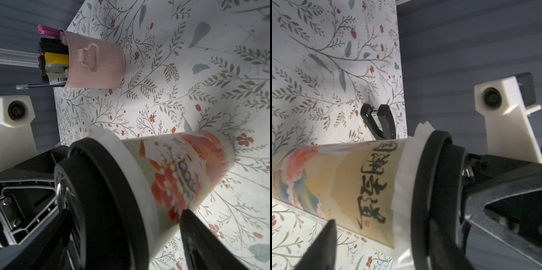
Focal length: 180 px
| the leak-proof paper at (404, 187) lateral side vs the fingertips | right |
| forward distance from fingertips along the gripper's axis to the leak-proof paper at (404, 187) (cm) | 1.0 |
